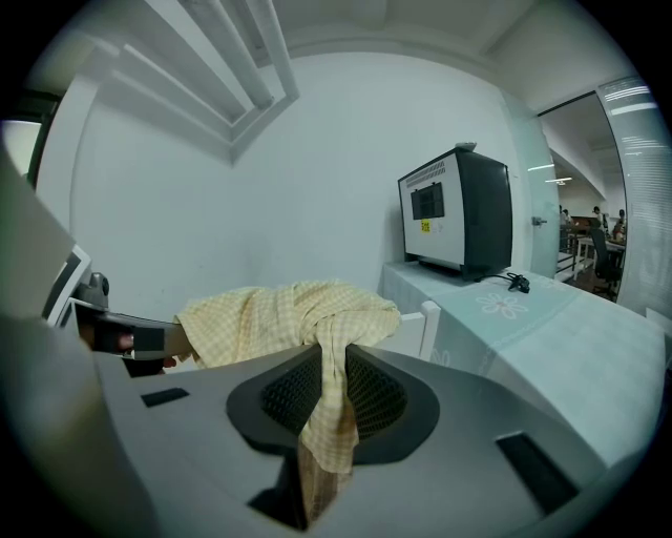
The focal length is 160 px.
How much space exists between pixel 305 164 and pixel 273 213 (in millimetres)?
371

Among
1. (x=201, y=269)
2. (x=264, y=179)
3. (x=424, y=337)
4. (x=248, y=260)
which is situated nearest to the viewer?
(x=424, y=337)

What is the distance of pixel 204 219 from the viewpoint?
668mm

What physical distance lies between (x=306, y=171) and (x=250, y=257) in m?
0.675

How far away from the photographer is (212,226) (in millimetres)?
730

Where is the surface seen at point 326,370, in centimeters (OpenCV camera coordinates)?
(-0.6, 7.3, 10.1)

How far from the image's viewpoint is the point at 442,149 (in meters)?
0.810

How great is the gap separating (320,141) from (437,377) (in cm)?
116.4

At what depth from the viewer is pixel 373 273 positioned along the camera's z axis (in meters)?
1.017

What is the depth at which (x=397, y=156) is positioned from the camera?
846mm

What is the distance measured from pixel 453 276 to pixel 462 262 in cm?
13.9

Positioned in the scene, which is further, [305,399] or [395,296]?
[395,296]

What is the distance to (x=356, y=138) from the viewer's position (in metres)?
0.829

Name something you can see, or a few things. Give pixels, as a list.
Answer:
- black cable (515, 281)

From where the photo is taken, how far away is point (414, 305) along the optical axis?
580mm

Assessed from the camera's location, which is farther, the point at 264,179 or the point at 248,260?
the point at 248,260

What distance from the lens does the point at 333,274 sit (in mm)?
1027

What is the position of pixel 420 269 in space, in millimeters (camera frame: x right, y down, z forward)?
(445, 7, 757)
